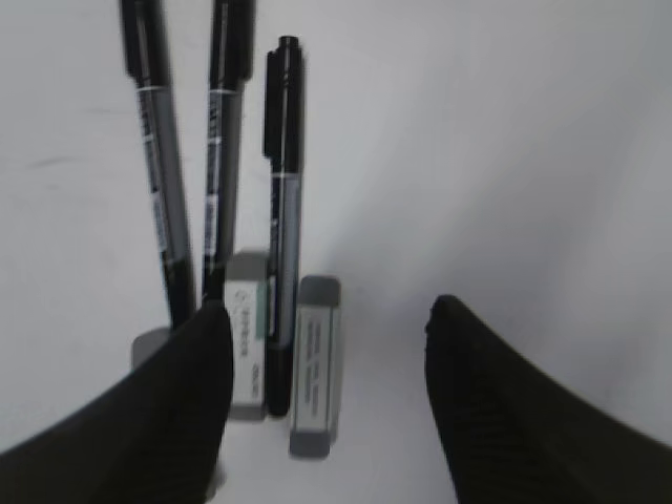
- Looking at this photo, is the pen @ (281, 189) farther from the camera than the surface at (558, 400)? Answer yes or no.
- Yes
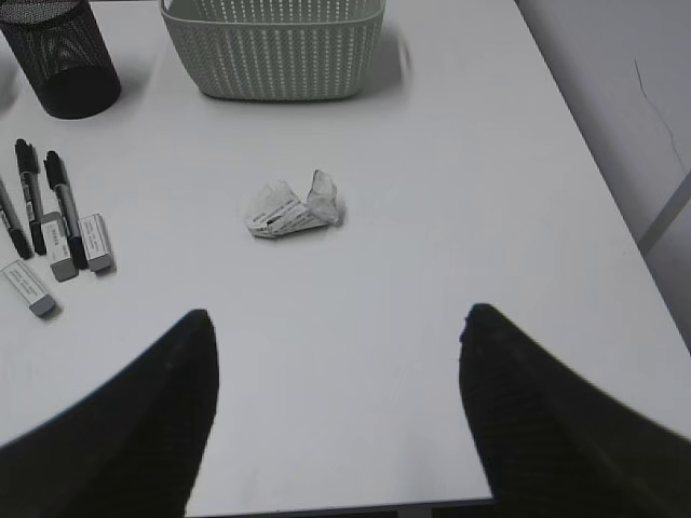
- Looking at this photo, is the basket @ (272, 45) farther from the camera than the surface at (13, 368)? Answer yes or no.
- Yes
